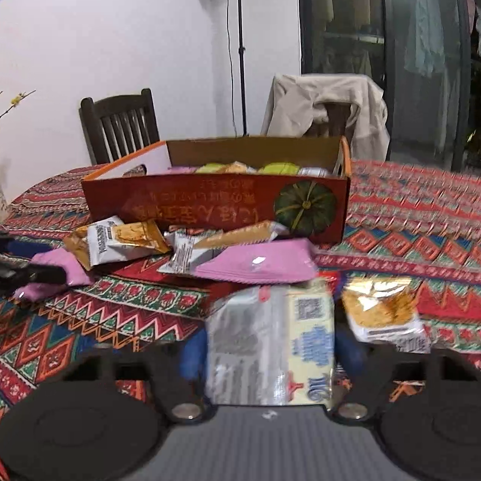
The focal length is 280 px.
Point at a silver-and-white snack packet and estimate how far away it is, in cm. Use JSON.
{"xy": [274, 345], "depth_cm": 13.1}
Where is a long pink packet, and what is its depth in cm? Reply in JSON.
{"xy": [259, 265], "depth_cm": 17.2}
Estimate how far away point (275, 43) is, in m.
1.376
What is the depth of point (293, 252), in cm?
17.9
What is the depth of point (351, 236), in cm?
28.0
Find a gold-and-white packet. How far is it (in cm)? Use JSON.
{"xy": [381, 310], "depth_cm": 16.9}
